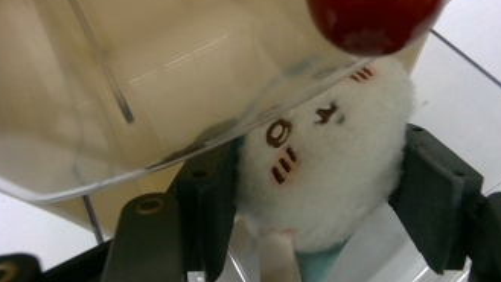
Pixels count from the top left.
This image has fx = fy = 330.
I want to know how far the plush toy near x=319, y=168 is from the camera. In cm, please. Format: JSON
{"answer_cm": 7.3}

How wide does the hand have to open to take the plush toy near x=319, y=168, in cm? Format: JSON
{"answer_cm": 3.0}

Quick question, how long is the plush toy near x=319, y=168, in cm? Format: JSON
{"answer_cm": 4.5}

